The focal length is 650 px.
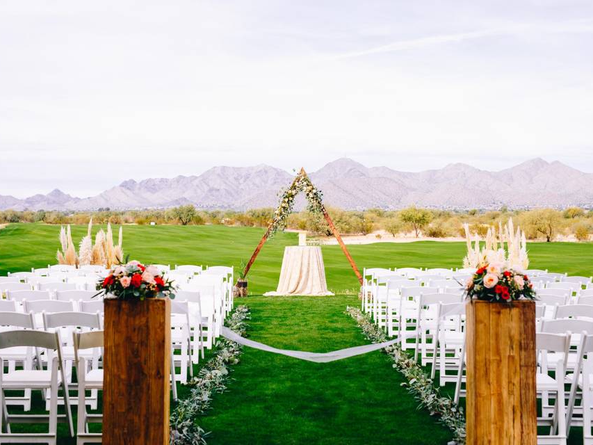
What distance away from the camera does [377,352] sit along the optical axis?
8917 mm

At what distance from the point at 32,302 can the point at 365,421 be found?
3337mm

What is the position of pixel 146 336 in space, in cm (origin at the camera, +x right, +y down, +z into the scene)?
(-96, 73, 414)

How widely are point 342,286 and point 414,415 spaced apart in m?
17.7

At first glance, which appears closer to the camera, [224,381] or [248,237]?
[224,381]

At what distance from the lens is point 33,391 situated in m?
6.71

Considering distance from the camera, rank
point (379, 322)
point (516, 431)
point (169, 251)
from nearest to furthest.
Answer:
1. point (516, 431)
2. point (379, 322)
3. point (169, 251)

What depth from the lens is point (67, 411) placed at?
16.7ft

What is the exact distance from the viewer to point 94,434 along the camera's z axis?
4674 millimetres

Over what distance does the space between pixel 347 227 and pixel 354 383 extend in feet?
137

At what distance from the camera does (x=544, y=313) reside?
7.52 m

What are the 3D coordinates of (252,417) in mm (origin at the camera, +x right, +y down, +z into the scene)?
(-394, 1728, 5762)

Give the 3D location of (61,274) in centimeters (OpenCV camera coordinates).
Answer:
(-428, 94, 1182)

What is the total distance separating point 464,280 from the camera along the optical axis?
29.9ft

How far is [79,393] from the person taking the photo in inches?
186

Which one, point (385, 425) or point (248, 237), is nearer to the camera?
point (385, 425)

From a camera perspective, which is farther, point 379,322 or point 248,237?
point 248,237

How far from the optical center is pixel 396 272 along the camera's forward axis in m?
12.5

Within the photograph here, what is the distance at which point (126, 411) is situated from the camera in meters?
4.10

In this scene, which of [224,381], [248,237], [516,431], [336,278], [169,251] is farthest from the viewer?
[248,237]

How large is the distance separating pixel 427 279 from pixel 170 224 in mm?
39838

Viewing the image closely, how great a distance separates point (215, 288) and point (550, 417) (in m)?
5.03

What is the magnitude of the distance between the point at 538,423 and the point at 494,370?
1425mm
